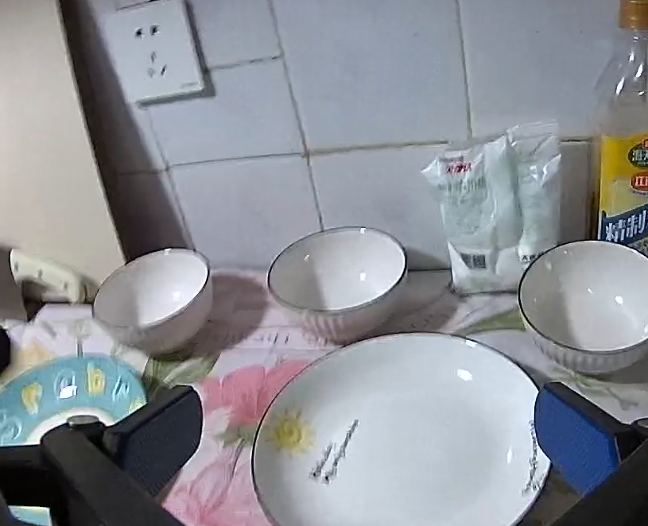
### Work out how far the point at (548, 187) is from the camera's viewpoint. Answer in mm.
471 mm

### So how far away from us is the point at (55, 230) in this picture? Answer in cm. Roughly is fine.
61 cm

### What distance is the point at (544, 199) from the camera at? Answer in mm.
475 mm

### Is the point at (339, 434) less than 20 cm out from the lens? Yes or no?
no

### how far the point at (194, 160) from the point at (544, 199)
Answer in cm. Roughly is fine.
34 cm

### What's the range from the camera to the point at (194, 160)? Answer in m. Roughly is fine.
0.58 m

